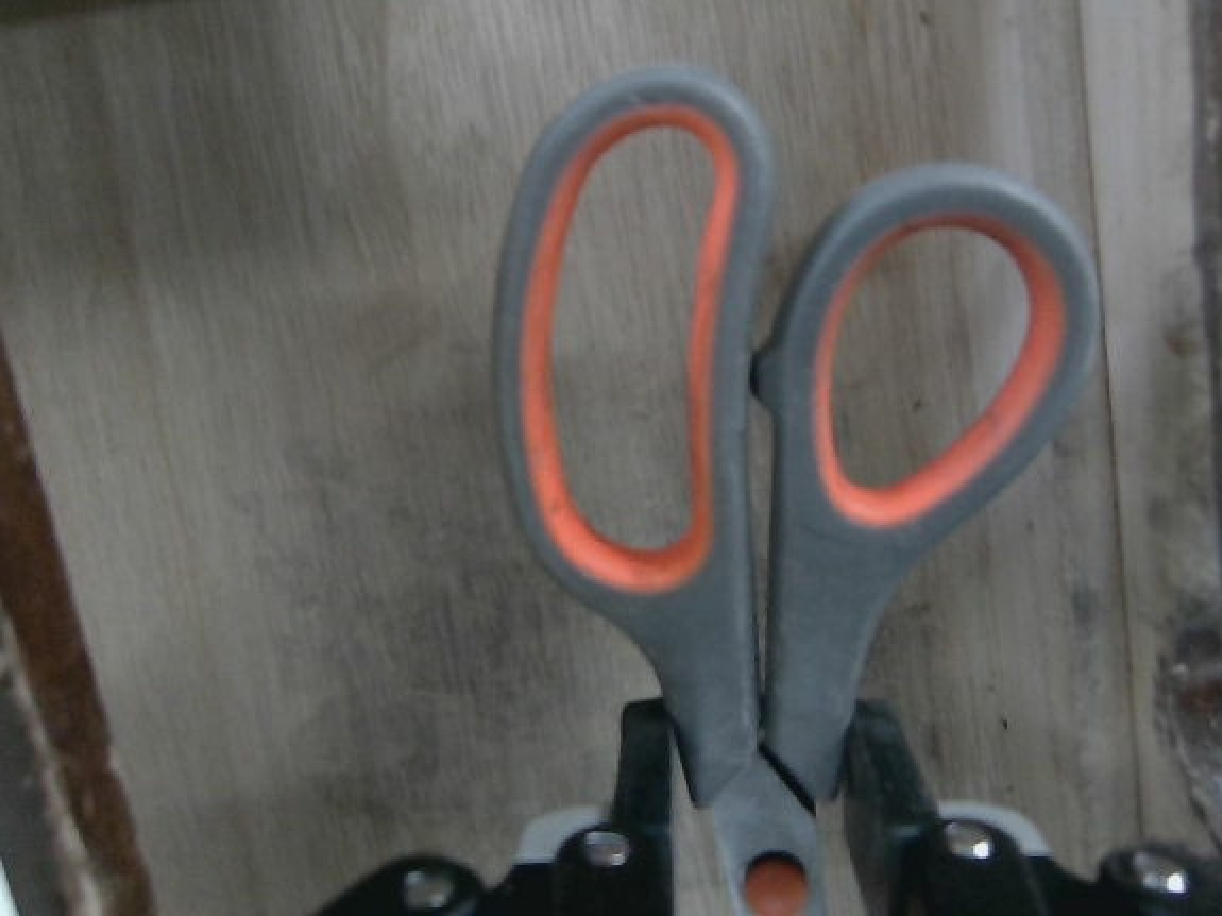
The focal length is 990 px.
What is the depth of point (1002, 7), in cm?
16.7
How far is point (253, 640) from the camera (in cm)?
19.4
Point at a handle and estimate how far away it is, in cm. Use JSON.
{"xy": [676, 598], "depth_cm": 13.5}
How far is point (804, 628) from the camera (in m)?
0.137
